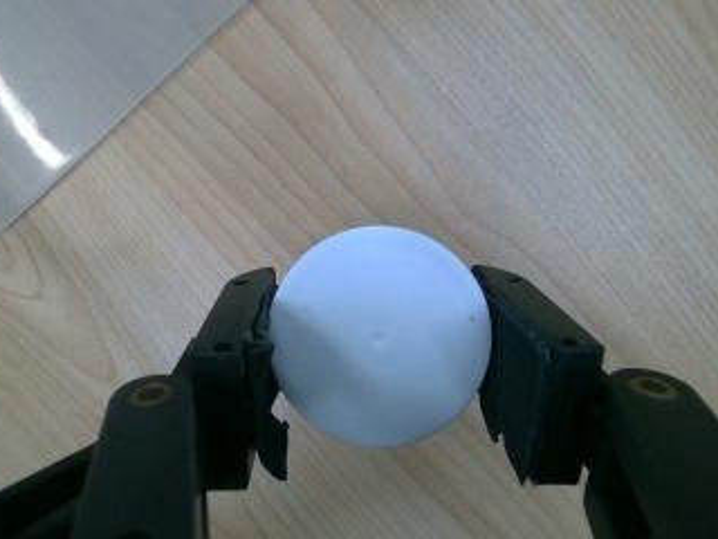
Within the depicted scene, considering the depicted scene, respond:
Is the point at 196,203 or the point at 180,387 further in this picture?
the point at 196,203

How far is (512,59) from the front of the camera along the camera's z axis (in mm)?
156

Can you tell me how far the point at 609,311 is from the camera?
0.16 meters

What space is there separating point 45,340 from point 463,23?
0.559ft

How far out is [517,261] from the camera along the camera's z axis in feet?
0.52

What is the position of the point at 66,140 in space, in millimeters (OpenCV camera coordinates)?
(-96, -42, 154)

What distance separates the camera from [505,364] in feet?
0.28

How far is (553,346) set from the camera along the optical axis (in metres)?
0.07

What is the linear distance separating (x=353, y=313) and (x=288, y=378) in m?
0.02

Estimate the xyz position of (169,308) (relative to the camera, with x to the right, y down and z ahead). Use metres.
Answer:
(-0.062, 0.013, 0.156)

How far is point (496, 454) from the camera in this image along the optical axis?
16.0 centimetres

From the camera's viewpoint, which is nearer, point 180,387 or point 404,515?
point 180,387

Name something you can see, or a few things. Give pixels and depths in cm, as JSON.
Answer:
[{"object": "ball", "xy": [375, 337], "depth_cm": 8.6}]

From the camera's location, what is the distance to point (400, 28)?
15.5 centimetres

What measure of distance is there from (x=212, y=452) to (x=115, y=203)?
11.2 centimetres

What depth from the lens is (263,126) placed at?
0.508 feet

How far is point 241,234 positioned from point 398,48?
7.8 centimetres
